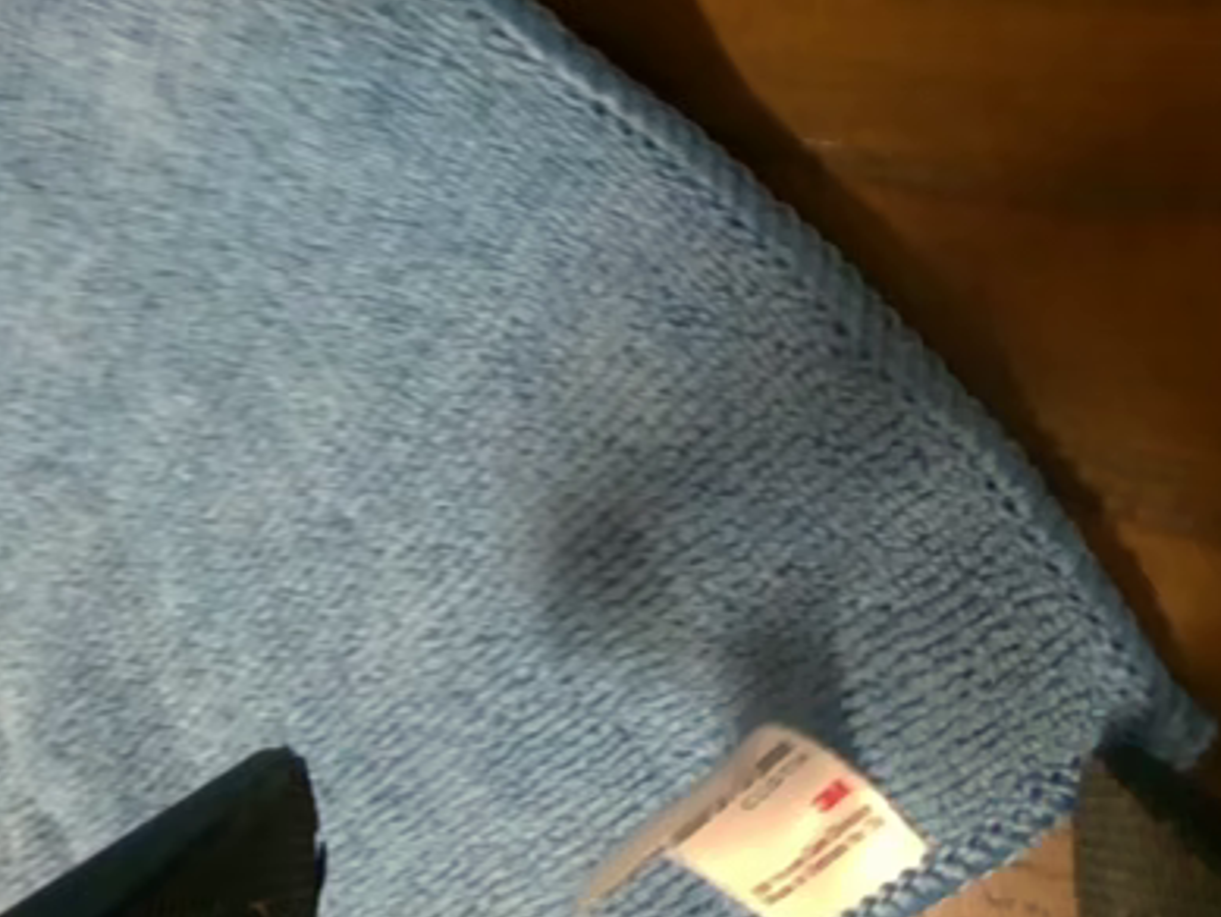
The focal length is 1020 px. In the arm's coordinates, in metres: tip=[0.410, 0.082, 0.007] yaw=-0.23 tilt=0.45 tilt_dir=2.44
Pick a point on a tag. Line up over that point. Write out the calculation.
Tag: pixel (786, 830)
Spot straight below the gripper: (746, 740)
Offset right in the picture ≈ 0.005 m
Offset up in the picture ≈ -0.010 m
Picture right, in the arm's axes = (cos(yaw), sin(yaw)) = (cos(-0.23), sin(-0.23)) = (0.974, -0.228)
Picture up, in the arm's axes = (-sin(yaw), cos(yaw)) = (0.228, 0.974)
Move = offset right × picture right + offset up × picture up = 0.005 × (0.974, -0.228) + (-0.010) × (0.228, 0.974) = (0.003, -0.011) m
Goal = tip + move = (0.410, 0.082) + (0.003, -0.011) = (0.413, 0.071) m
Distance to move = √(0.003² + (-0.011)²) = 0.011 m
Lined up to begin with (within 0.02 m)? 0.011 < 0.02, so yes
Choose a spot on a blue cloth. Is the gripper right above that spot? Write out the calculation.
Blue cloth: pixel (302, 400)
Spot straight below the gripper: (746, 740)
Offset right in the picture ≈ -0.059 m
Offset up in the picture ≈ 0.032 m
Picture right, in the arm's axes = (cos(yaw), sin(yaw)) = (cos(-0.23), sin(-0.23)) = (0.974, -0.228)
Picture up, in the arm's axes = (-sin(yaw), cos(yaw)) = (0.228, 0.974)
Move = offset right × picture right + offset up × picture up = -0.059 × (0.974, -0.228) + 0.032 × (0.228, 0.974) = (-0.050, 0.045) m
Goal = tip + move = (0.410, 0.082) + (-0.050, 0.045) = (0.360, 0.127) m
Distance to move = √((-0.050)² + 0.045²) = 0.067 m
Lined up (within 0.02 m)? 0.067 ≥ 0.02, so no
